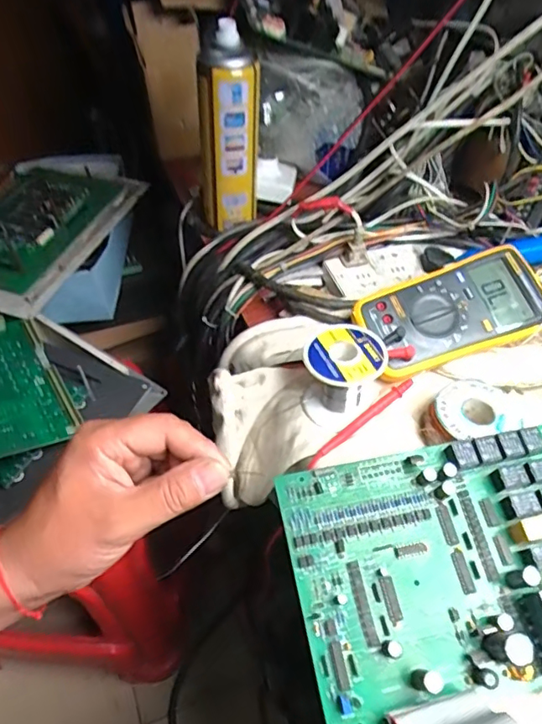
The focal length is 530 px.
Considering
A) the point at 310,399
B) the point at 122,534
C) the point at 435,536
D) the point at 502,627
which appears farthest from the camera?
the point at 310,399

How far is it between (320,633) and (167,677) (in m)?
0.680

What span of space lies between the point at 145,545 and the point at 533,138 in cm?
76.6

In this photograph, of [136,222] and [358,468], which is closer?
[358,468]

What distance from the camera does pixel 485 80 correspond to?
23.28 inches

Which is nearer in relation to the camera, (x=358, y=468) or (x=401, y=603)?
(x=401, y=603)

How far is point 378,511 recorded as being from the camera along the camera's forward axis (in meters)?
0.367

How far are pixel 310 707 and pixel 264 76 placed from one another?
2.869ft

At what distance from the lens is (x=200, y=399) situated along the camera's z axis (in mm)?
665

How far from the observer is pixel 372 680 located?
0.321 metres

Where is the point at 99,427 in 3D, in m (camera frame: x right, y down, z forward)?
(-0.095, 0.037, 0.292)

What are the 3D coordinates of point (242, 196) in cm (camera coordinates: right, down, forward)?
(-3.4, -19.3, 61.7)

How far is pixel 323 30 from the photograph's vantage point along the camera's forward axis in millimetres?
631

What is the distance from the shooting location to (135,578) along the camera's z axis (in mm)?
838

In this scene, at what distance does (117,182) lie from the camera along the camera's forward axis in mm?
803

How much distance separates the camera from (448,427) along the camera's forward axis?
1.357ft

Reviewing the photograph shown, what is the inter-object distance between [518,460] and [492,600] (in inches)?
3.77

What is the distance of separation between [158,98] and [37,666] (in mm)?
922

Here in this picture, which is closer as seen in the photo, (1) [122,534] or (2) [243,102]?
(1) [122,534]

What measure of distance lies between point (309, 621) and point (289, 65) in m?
0.583

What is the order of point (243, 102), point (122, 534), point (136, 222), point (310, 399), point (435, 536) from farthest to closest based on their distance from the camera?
point (136, 222) → point (243, 102) → point (310, 399) → point (435, 536) → point (122, 534)

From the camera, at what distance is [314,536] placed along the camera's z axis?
35.8 centimetres

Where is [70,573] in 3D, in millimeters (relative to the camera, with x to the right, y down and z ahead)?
(-106, 112, 279)
